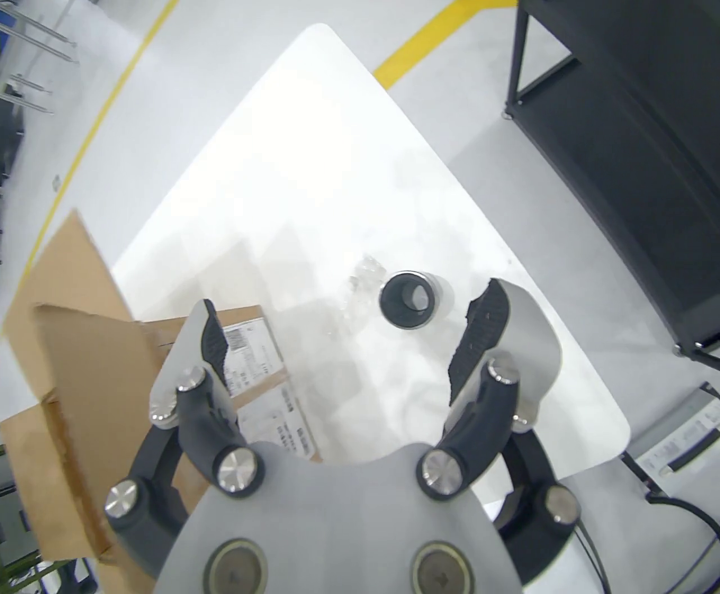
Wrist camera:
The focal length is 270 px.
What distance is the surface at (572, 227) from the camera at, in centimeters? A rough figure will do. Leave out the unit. 68
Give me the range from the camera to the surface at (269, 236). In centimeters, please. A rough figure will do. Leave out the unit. 38
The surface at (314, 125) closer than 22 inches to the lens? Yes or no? Yes.
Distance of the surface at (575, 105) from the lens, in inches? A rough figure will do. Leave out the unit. 24
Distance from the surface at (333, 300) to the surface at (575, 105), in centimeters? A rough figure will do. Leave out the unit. 81
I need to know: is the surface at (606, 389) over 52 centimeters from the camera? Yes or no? No.
